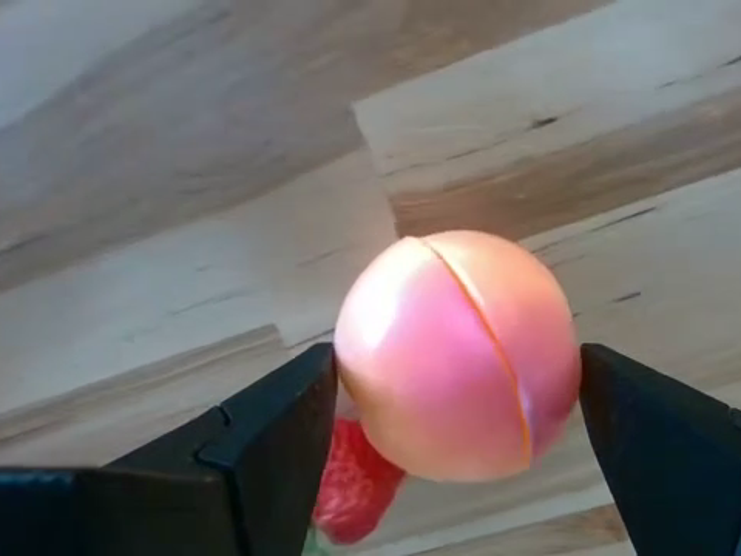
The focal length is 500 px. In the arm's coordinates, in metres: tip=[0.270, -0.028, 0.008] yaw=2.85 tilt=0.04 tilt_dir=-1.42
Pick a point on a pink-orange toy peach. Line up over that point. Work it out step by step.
Pink-orange toy peach: at (456, 376)
Spot straight below the gripper: (468, 369)
Error right in the picture ≈ -0.003 m
Error up in the picture ≈ 0.007 m
Picture right, in the arm's axes = (cos(yaw), sin(yaw)) = (cos(2.85), sin(2.85)) = (-0.958, 0.287)
Picture up, in the arm's axes = (-sin(yaw), cos(yaw)) = (-0.287, -0.958)
Move = error right × picture right + error up × picture up = -0.003 × (-0.958, 0.287) + 0.007 × (-0.287, -0.958) = (0.001, -0.008) m
New position = tip + move = (0.270, -0.028) + (0.001, -0.008) = (0.271, -0.036) m
Length of the move = √(0.001² + (-0.008)²) = 0.008 m
Lined up before moving (within 0.02 m)? 0.008 < 0.02, so yes
